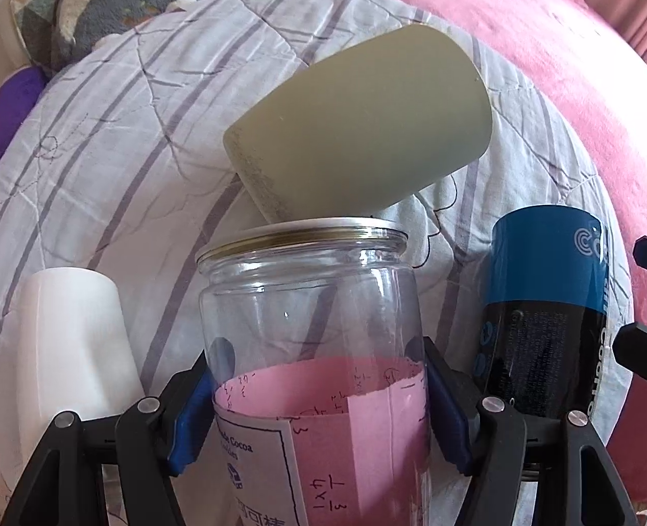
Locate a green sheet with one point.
not visible
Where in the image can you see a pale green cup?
361,123
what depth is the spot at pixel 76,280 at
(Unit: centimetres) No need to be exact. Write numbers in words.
ten centimetres
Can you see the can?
yes
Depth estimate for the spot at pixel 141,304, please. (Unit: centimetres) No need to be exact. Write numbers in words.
fourteen centimetres
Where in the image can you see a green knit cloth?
can't see any green knit cloth
